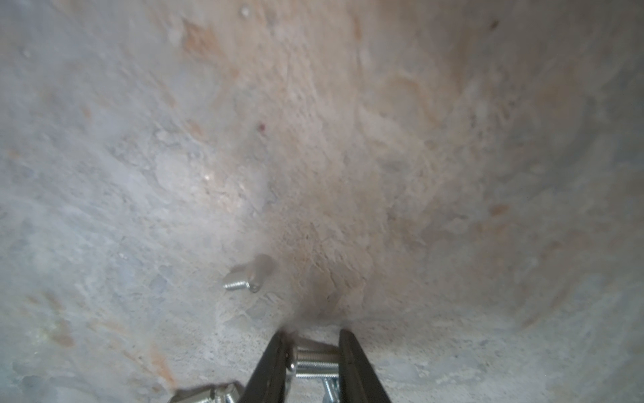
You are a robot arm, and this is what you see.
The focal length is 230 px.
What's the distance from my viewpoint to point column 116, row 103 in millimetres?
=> 58 mm.
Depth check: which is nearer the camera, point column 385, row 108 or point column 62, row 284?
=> Point column 385, row 108.
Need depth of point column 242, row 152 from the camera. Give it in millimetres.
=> 63 mm.
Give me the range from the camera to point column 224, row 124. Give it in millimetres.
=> 60 mm.
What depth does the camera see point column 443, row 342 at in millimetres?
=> 96 mm.
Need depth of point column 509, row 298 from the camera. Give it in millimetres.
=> 86 mm.
